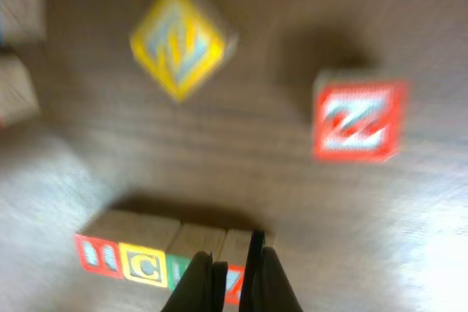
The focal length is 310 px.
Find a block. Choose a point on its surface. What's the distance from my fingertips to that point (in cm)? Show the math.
Where the fingertips would meet: pixel (213, 268), depth ≈ 9.5 cm
Block: pixel (184, 40), depth ≈ 12.5 cm
Forward = object depth - fingertip depth = 12.5 - 9.5 = 3.0 cm
Right of the fingertips ≈ -1.2 cm
Down from the fingertips ≈ -8.2 cm
Straight-line distance = √(forward² + right² + down²) = √(3.0² + (-1.2)² + (-8.2)²) = 8.8 cm
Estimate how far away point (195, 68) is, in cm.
12.9
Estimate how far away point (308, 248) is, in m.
0.19
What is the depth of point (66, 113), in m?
0.19
